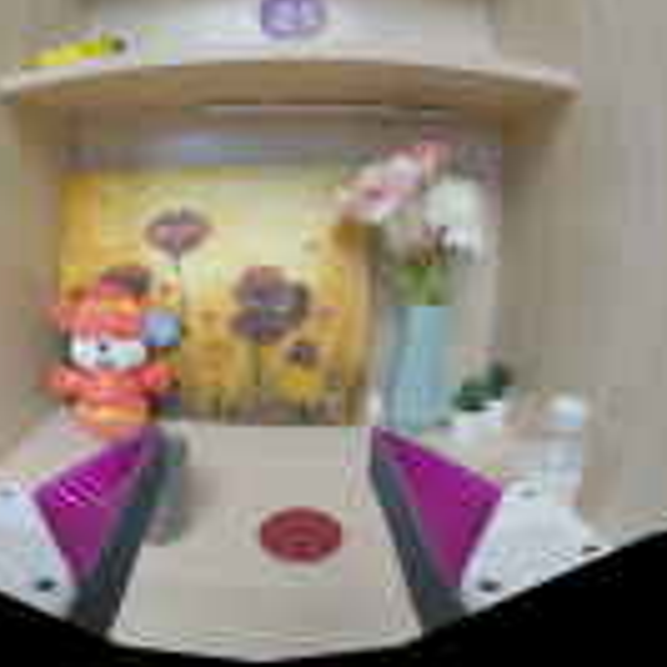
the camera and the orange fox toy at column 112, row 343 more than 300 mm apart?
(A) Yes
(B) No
A
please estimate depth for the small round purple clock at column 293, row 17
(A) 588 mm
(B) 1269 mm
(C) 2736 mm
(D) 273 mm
A
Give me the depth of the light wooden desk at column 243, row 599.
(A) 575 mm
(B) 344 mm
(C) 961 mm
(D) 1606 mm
B
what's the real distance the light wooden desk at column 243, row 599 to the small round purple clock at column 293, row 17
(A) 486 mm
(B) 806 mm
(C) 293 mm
B
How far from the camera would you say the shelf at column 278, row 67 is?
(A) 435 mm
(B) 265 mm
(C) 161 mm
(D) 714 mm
A
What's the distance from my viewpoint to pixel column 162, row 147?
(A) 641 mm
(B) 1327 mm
A
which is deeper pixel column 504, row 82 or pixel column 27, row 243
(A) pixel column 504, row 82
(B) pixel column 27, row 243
B
